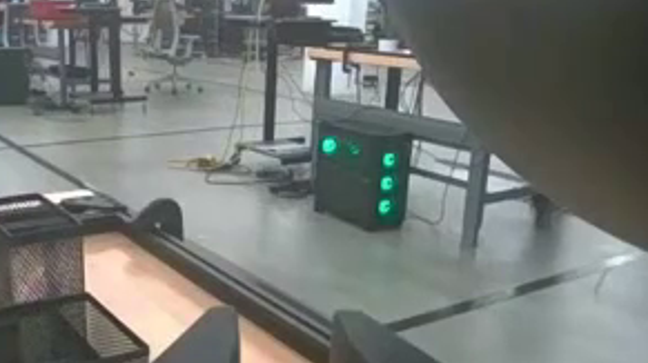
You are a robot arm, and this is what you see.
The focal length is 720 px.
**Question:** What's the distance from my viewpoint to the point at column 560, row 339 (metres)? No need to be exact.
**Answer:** 2.59

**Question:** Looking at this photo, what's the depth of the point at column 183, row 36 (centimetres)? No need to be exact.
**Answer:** 509

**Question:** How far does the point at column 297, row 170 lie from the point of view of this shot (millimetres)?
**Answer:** 4261

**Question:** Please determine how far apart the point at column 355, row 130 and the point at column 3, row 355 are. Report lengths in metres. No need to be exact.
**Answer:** 3.11

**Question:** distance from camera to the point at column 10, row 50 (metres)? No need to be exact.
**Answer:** 4.76

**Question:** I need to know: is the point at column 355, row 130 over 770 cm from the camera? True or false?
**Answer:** False

